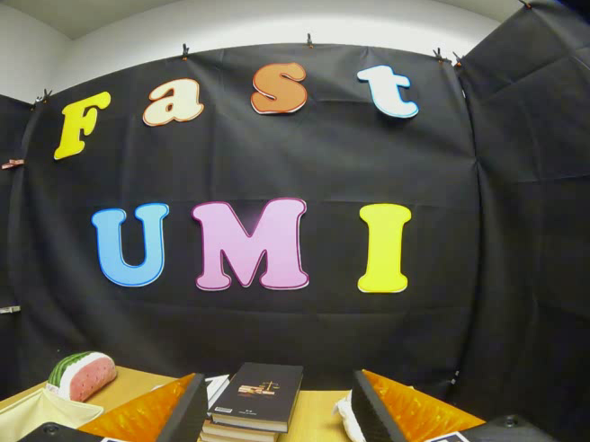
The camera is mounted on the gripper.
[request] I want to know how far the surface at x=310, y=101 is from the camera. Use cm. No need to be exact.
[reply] It's about 94cm away.
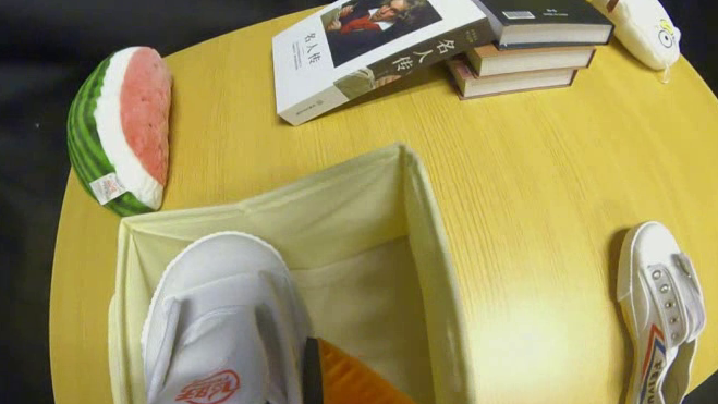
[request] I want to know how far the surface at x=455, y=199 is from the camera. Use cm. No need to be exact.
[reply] It's about 36cm away.
